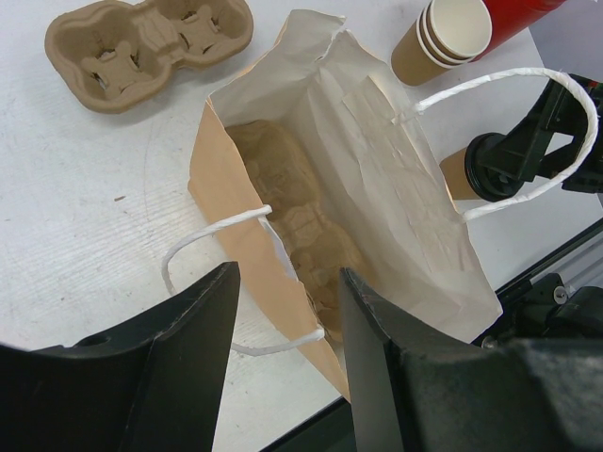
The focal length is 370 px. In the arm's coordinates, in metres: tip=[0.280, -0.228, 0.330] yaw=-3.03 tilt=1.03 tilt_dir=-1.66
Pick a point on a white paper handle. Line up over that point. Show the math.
White paper handle: pixel (560, 77)
Spot straight below the gripper: (215, 271)
Offset right in the image: about 0.252 m
Offset up in the image: about 0.163 m
Image right, in the arm's axes = (cos(yaw), sin(yaw)) = (cos(-3.03), sin(-3.03)) = (-0.994, -0.111)
Image up, in the arm's axes = (-sin(yaw), cos(yaw)) = (0.111, -0.994)
Move = offset right * image right + offset up * image up = 0.252 * (-0.994, -0.111) + 0.163 * (0.111, -0.994) = (-0.232, -0.190) m
Target = tip + move = (0.280, -0.228) + (-0.232, -0.190) = (0.048, -0.418) m
Length of the move = sqrt((-0.232)^2 + (-0.190)^2) = 0.300 m
Lined up before the move (within 0.02 m)? 0.300 >= 0.02, so no
